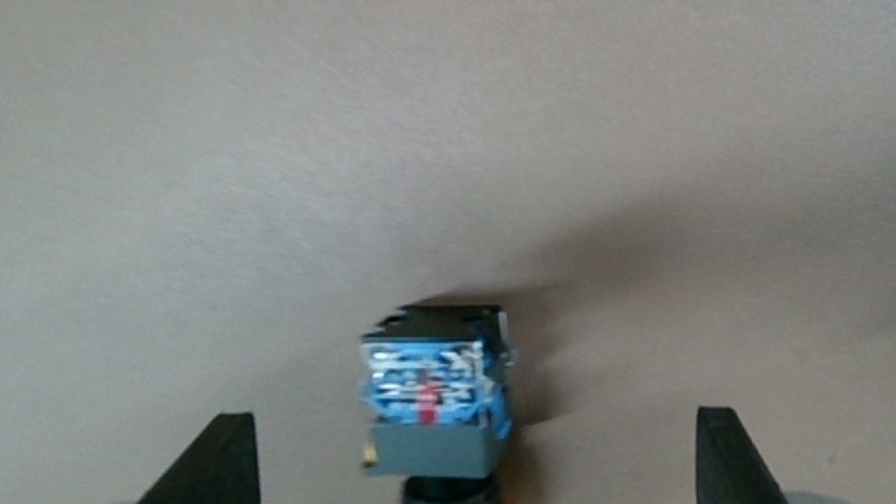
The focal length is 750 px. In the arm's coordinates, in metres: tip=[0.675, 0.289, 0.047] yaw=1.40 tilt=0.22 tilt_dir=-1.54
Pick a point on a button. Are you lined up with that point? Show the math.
Button: at (438, 397)
Going straight down, the gripper lands at: (530, 338)
Gap right in the image ≈ -0.020 m
Gap up in the image ≈ -0.007 m
Image right, in the arm's axes = (cos(yaw), sin(yaw)) = (cos(1.40), sin(1.40)) = (0.170, 0.985)
Image up, in the arm's axes = (-sin(yaw), cos(yaw)) = (-0.985, 0.170)
Move = gap right × image right + gap up × image up = -0.020 × (0.170, 0.985) + (-0.007) × (-0.985, 0.170) = (0.003, -0.021) m
Target = tip + move = (0.675, 0.289) + (0.003, -0.021) = (0.678, 0.268) m
Distance to move = √(0.003² + (-0.021)²) = 0.021 m
Lined up (within 0.02 m)? 0.021 ≥ 0.02, so no
